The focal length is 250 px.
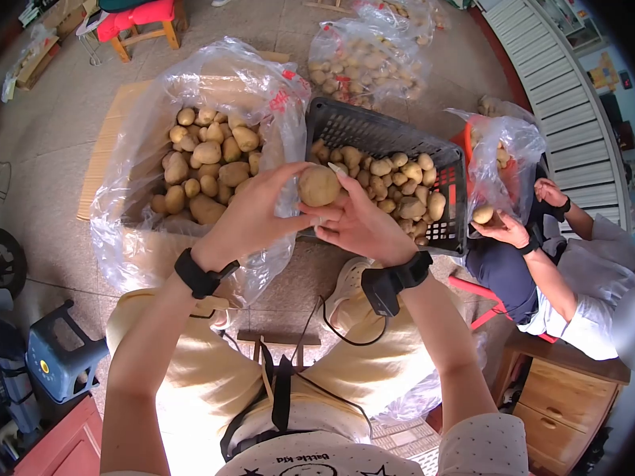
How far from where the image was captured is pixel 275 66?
45.2 cm

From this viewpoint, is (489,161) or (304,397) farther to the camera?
(489,161)

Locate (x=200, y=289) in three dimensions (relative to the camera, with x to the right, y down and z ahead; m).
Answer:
(-0.118, 0.052, 0.224)

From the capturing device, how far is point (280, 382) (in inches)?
16.84

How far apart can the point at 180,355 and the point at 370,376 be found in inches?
12.73

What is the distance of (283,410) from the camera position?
1.129 ft

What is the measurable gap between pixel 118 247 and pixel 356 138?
701mm

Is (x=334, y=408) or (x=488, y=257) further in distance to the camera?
(x=488, y=257)

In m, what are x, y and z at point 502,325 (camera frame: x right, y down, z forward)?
(1.082, 0.481, 1.045)

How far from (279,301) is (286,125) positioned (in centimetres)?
52.8

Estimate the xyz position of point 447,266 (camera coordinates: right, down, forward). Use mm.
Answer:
(545, 113, 919)

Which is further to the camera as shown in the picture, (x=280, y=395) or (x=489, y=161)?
(x=489, y=161)

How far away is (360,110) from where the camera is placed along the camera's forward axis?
55.0 centimetres

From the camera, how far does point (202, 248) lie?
0.750ft

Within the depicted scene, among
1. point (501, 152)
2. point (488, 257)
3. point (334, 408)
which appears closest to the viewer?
point (334, 408)

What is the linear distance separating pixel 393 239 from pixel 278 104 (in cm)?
36.3

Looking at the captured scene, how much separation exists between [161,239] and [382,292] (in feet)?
1.272

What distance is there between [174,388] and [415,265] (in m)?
0.370

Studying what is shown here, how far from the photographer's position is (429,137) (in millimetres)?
613

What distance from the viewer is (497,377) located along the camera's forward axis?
1.037 m

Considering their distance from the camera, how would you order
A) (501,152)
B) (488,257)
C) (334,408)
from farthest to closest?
(501,152) → (488,257) → (334,408)

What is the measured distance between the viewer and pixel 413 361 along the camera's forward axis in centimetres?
34.8

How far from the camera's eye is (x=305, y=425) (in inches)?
13.29
